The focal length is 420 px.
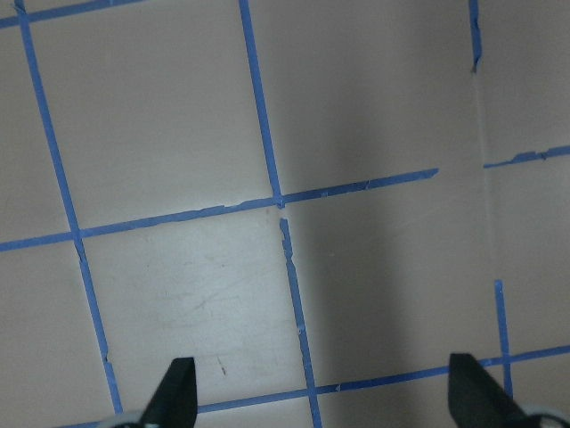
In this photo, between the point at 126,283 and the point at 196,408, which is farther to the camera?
the point at 126,283

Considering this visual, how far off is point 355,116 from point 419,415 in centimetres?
38.0

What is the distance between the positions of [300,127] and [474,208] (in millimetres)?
221

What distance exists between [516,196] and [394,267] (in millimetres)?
162

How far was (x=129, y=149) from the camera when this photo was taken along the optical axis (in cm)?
46.9

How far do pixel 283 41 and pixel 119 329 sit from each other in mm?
388

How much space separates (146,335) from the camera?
510 mm

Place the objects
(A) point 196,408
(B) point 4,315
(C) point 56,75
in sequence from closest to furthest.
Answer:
1. (A) point 196,408
2. (C) point 56,75
3. (B) point 4,315

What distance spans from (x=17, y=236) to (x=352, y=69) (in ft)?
1.41

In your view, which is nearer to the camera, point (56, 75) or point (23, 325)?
point (56, 75)

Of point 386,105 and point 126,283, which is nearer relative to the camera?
point 386,105

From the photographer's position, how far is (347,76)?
45.6cm

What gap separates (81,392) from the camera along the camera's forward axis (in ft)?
1.71

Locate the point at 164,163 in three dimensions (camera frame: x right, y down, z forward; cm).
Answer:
(-14.5, -5.7, 47.3)

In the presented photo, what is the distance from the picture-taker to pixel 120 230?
487 millimetres

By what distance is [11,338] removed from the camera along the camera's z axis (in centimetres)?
51.0

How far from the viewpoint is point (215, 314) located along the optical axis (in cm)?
50.5

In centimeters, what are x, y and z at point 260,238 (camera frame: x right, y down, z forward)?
(-3.7, 2.9, 48.9)

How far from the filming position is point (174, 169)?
1.555 ft

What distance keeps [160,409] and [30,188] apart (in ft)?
1.50

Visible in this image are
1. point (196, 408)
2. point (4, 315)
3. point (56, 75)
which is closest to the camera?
point (196, 408)

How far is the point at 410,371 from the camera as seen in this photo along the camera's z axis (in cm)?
51.8

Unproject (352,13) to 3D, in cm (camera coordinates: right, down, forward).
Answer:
(6.4, -21.3, 44.3)
